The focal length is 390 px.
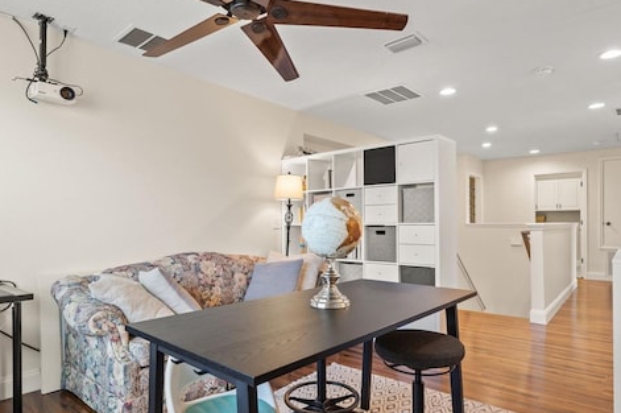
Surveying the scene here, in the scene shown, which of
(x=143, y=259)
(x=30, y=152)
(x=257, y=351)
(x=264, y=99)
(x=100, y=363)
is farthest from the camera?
(x=264, y=99)

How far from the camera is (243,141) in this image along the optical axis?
430 centimetres

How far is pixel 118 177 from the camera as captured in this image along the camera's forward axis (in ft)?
10.7

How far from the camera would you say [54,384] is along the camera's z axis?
8.98 feet

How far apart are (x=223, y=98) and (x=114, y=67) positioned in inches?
43.0

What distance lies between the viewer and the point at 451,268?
11.9 ft

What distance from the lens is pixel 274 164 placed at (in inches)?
183

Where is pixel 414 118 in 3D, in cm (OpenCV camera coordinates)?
(141, -119, 535)

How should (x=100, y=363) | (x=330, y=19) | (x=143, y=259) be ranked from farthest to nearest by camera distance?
(x=143, y=259) > (x=100, y=363) > (x=330, y=19)

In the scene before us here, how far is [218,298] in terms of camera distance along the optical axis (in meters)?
3.36

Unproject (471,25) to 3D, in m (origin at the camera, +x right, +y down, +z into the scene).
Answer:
(1.17, -1.31, 2.89)

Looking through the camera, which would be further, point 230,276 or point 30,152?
point 230,276

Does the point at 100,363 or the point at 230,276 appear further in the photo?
the point at 230,276

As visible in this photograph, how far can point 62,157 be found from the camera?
296cm

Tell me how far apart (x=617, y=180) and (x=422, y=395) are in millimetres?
8032

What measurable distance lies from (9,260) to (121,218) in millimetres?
821

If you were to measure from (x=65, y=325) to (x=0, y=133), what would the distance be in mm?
1385

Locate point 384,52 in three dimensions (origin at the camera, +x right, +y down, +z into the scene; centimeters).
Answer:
(62, -129, 332)

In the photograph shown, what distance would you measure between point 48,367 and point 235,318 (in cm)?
210

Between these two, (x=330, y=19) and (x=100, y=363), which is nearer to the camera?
(x=330, y=19)

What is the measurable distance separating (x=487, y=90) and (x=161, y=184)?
3491 mm

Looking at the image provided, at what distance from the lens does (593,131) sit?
6.13 metres

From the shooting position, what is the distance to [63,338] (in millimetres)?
2786
